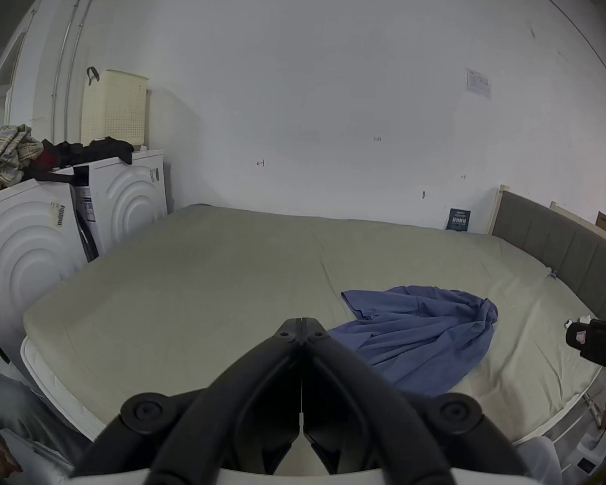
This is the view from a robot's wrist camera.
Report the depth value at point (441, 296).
21.1 inches
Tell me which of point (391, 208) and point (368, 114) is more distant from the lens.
point (391, 208)
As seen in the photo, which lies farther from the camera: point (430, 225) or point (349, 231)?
point (430, 225)
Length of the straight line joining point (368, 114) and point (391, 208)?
22.0 inches
